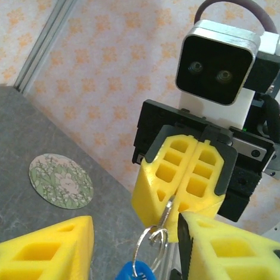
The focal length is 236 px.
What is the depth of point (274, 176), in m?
0.260
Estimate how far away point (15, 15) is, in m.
0.622
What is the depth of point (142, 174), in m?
0.136
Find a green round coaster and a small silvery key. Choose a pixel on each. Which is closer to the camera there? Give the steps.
Green round coaster: at (61, 182), depth ≈ 59.9 cm
Small silvery key: at (166, 214), depth ≈ 11.4 cm
Compare the depths: 11.4 < 59.9
Closer to the camera: small silvery key
